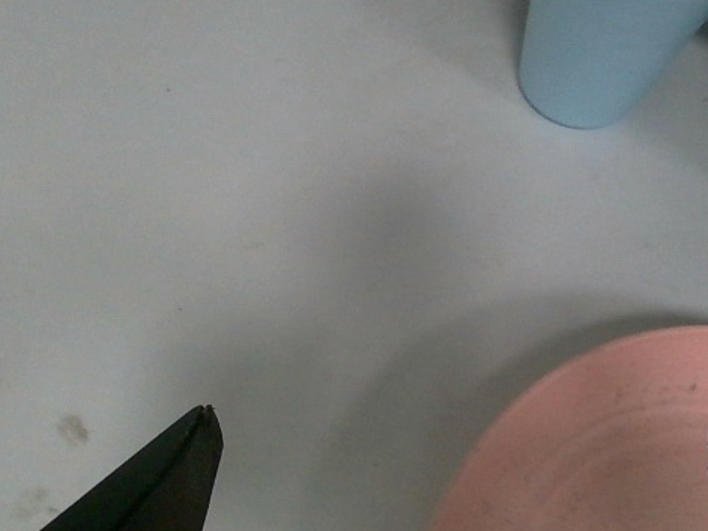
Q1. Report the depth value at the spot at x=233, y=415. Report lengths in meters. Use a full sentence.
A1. Relative to the camera, the spot at x=233, y=415 sits at a depth of 0.215 meters.

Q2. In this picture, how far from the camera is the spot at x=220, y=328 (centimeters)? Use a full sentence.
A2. From the lens, the spot at x=220, y=328 is about 23.1 centimeters away.

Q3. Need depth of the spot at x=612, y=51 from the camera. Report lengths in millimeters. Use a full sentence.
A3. The spot at x=612, y=51 appears at a camera distance of 229 millimeters.

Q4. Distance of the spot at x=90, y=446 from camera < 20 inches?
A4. yep

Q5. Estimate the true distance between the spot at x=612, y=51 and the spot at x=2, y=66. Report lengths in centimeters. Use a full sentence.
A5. The actual distance between the spot at x=612, y=51 and the spot at x=2, y=66 is close to 27.2 centimeters.

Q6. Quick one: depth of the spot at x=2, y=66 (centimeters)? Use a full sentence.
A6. The camera is separated from the spot at x=2, y=66 by 29.3 centimeters.

